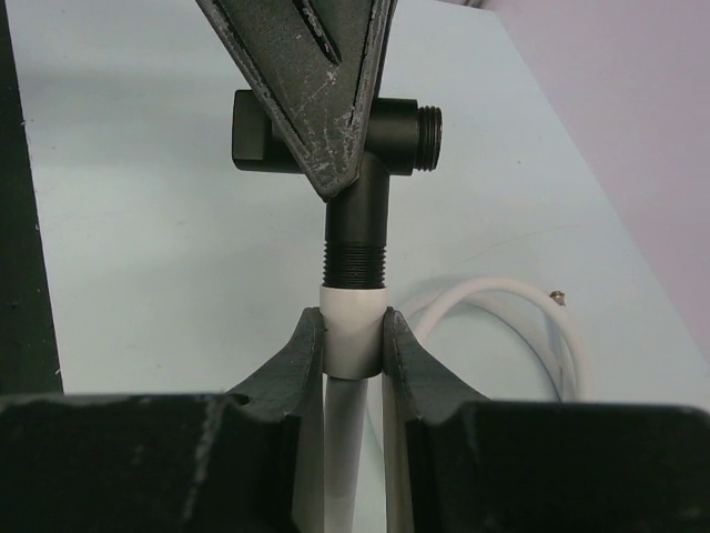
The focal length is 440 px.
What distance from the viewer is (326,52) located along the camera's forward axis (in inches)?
4.64

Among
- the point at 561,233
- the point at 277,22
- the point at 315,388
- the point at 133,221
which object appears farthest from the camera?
the point at 561,233

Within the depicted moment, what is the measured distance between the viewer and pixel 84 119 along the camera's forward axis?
14.31 inches

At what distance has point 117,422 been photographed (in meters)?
0.03

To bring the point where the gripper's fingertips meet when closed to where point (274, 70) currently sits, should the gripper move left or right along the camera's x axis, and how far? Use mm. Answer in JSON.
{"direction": "left", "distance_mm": 22}

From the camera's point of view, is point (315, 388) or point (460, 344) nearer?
point (315, 388)

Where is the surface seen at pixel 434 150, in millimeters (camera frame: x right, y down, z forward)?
(23, -37, 133)

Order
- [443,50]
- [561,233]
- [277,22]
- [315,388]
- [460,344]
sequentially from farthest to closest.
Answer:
1. [443,50]
2. [561,233]
3. [460,344]
4. [277,22]
5. [315,388]

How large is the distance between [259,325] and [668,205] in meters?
0.57

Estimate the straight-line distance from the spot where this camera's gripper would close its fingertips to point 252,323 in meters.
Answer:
0.21

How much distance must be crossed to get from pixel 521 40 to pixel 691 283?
466 millimetres

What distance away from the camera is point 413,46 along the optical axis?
615 mm

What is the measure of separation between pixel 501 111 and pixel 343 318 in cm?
59.7

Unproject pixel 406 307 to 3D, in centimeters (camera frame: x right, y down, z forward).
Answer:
(4.4, 3.5, 40.8)

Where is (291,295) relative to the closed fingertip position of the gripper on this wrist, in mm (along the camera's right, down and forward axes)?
(-57, 5, 219)

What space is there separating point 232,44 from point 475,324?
0.37m

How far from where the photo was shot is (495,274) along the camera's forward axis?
47.9 centimetres

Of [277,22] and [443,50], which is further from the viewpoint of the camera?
[443,50]

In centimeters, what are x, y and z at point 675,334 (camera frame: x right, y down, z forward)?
(41.5, 8.6, 56.5)

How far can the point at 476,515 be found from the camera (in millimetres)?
32

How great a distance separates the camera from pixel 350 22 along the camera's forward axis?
0.12 metres

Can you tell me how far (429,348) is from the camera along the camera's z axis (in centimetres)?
40.1

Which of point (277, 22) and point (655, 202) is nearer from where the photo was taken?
point (277, 22)

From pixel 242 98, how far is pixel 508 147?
0.54m

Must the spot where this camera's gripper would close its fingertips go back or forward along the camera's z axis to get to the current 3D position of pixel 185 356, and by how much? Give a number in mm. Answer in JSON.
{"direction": "forward", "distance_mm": 165}

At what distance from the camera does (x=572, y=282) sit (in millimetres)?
528

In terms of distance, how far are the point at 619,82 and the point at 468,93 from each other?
21.4cm
